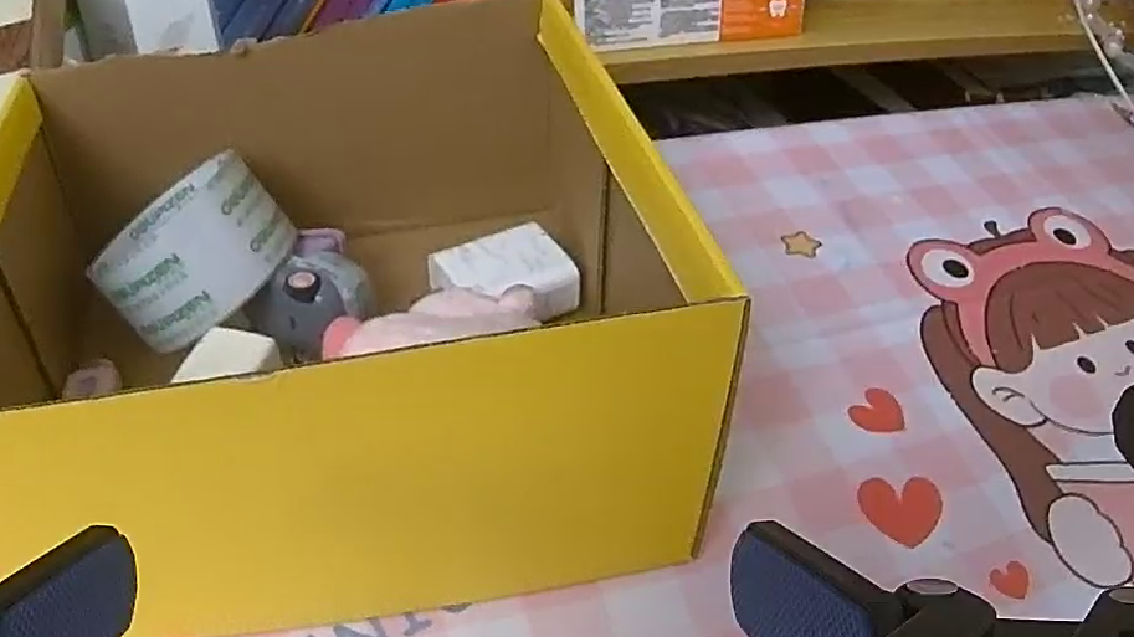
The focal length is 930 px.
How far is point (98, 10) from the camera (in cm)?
48.6
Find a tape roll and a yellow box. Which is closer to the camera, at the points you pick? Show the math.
Tape roll: at (189, 266), depth ≈ 35.1 cm
Yellow box: at (311, 508), depth ≈ 25.2 cm
Compare the depths: 25.2 < 35.1
Closer: yellow box
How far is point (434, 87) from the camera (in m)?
0.405
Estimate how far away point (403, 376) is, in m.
0.225
